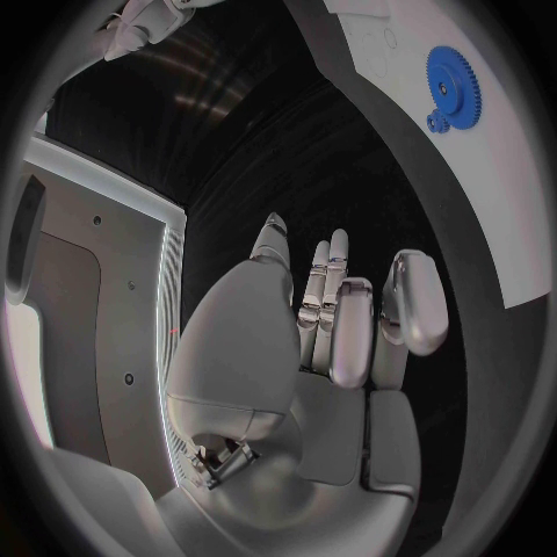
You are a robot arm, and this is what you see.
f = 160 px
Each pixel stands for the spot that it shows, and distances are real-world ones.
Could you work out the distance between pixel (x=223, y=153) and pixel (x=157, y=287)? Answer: 1061 millimeters.
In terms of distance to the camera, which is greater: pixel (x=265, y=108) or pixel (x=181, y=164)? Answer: Pixel (x=181, y=164).
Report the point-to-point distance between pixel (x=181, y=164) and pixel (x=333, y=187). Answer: 1276 millimeters.
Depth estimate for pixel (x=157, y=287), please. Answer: 1139 millimeters.
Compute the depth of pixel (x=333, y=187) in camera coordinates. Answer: 523 millimeters.
